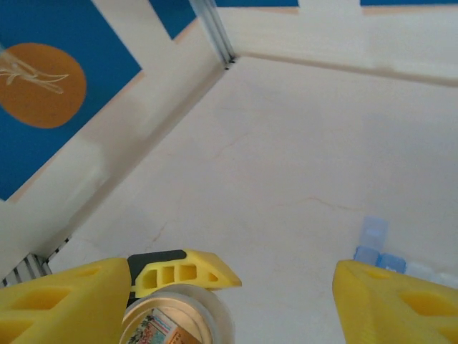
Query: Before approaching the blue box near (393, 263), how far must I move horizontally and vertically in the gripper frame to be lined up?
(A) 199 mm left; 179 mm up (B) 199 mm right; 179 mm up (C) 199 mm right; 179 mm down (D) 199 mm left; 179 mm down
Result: (C) 199 mm right; 179 mm down
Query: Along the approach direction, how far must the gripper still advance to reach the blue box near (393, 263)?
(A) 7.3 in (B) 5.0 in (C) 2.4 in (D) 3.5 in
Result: (A) 7.3 in
